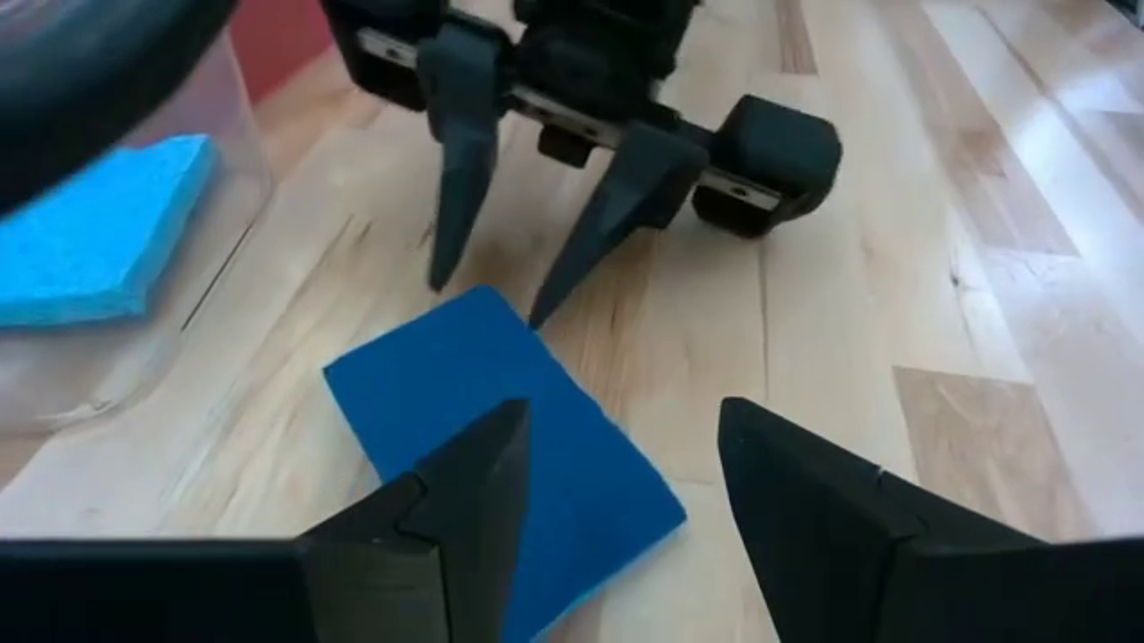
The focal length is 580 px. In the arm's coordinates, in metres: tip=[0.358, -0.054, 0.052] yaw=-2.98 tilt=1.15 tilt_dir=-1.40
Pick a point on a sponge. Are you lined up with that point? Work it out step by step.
Sponge: at (581, 463)
Spot straight below the gripper: (621, 549)
Offset right in the picture: about -0.009 m
Offset up in the picture: about 0.024 m
Picture right, in the arm's axes = (cos(yaw), sin(yaw)) = (cos(-2.98), sin(-2.98)) = (-0.987, -0.161)
Picture up, in the arm's axes = (-sin(yaw), cos(yaw)) = (0.161, -0.987)
Move = offset right * picture right + offset up * picture up = -0.009 * (-0.987, -0.161) + 0.024 * (0.161, -0.987) = (0.013, -0.022) m
Target = tip + move = (0.358, -0.054) + (0.013, -0.022) = (0.371, -0.076) m
Distance to move = sqrt(0.013^2 + (-0.022)^2) = 0.026 m
Lined up (within 0.02 m)? 0.026 >= 0.02, so no
